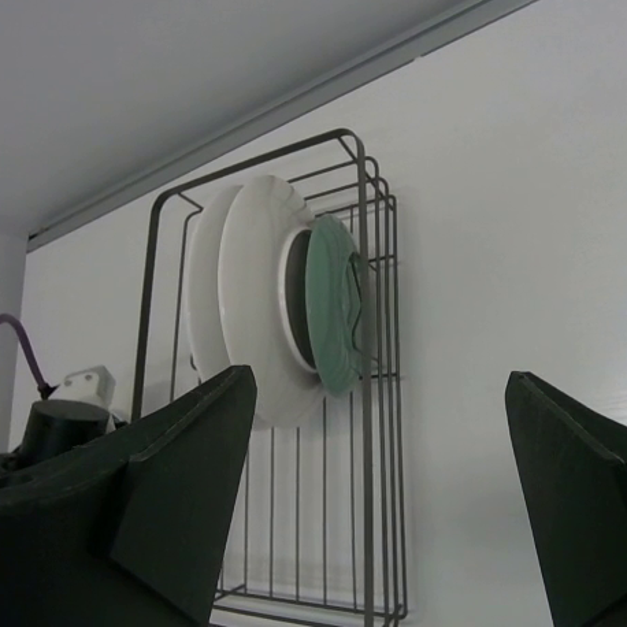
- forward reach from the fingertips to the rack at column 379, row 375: 18.5 centimetres
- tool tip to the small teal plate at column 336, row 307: 25.2 centimetres
